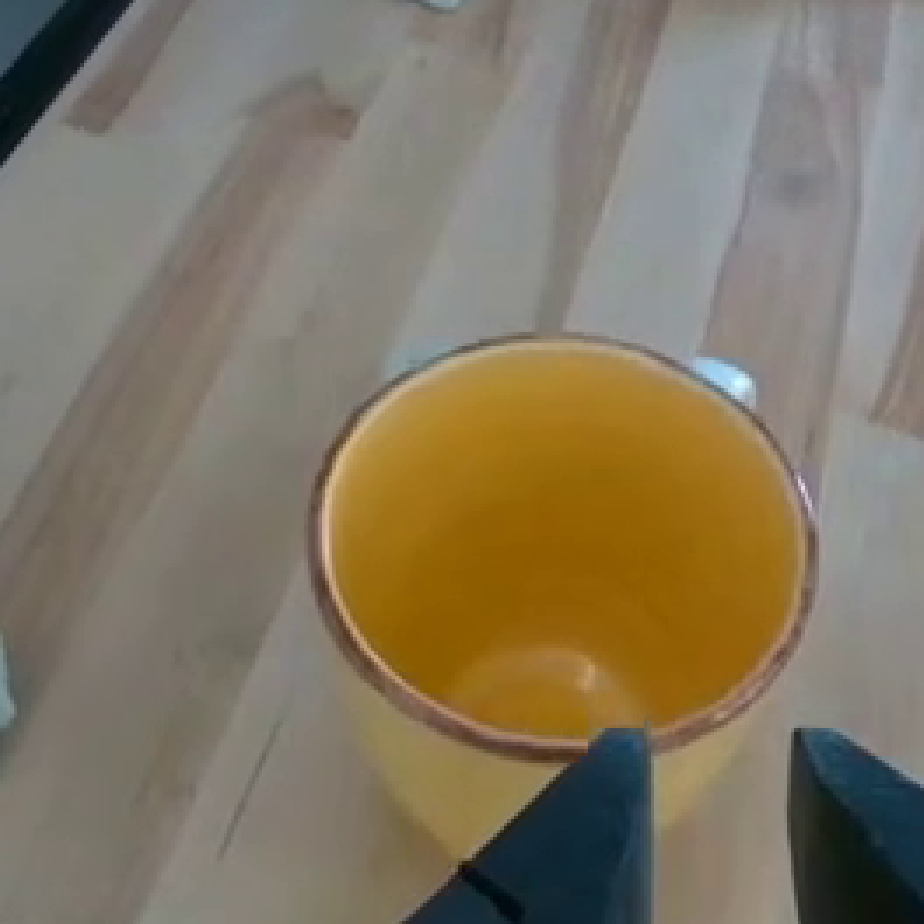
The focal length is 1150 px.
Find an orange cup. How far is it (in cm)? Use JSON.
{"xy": [558, 586], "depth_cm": 26.2}
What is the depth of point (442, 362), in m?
0.207
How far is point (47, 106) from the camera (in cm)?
37.7
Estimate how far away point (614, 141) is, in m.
0.404
